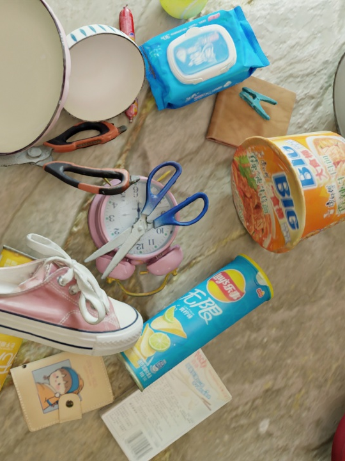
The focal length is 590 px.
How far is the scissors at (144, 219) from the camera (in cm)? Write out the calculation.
Edges: (88, 211), (207, 211)
Actual size across the view ≈ 14.4 cm
Apparent size = 207 − 88 = 119 px
Distance = focal length × actual size ÷ apparent size = 590 × 14.4 ÷ 119 = 71.4 cm
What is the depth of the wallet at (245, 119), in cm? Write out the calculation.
Edges: (214, 103), (288, 124)
Actual size across the view ≈ 10.5 cm
Apparent size = √((288 − 214)² + (124 − 103)²) = 77 px
Distance = focal length × actual size ÷ apparent size = 590 × 10.5 ÷ 77 = 80.5 cm
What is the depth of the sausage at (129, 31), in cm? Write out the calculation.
Edges: (124, 5), (133, 119)
Actual size across the view ≈ 14.8 cm
Apparent size = √((133 − 124)² + (119 − 5)²) = 114 px
Distance = focal length × actual size ÷ apparent size = 590 × 14.8 ÷ 114 = 76.6 cm
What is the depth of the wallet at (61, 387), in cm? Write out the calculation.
Edges: (19, 401), (107, 373)
Actual size across the view ≈ 11.7 cm
Apparent size = √((107 − 19)² + (401 − 373)²) = 92 px
Distance = focal length × actual size ÷ apparent size = 590 × 11.7 ÷ 92 = 75.0 cm
